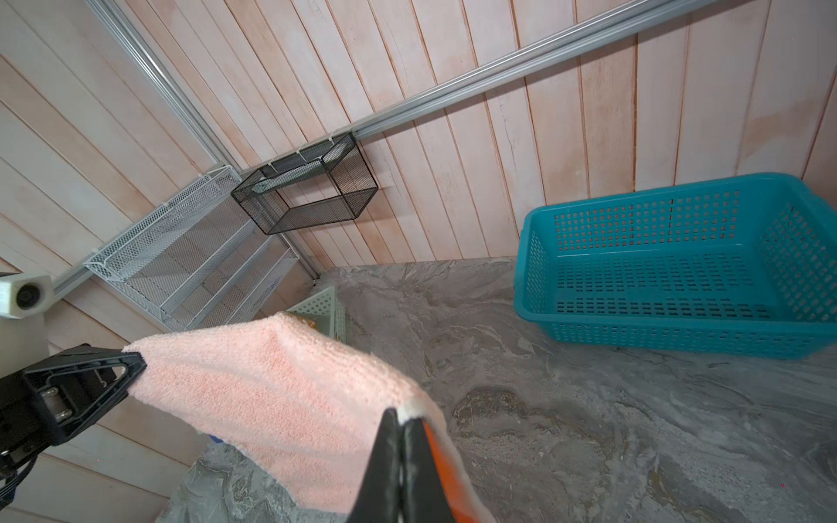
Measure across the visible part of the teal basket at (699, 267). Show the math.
Physical size: about 24.8 cm
Edges: (675, 186), (675, 349)
Apparent size = 349 - 186 = 163 px
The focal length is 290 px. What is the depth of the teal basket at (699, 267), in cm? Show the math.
Distance from the camera = focal length * physical size / apparent size = 290 * 24.8 / 163 = 44.1 cm
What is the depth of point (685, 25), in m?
0.366
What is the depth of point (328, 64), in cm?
57.2
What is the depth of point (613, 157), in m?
0.491
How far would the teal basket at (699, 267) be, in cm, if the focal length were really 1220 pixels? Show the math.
Distance from the camera = focal length * physical size / apparent size = 1220 * 24.8 / 163 = 185.6 cm
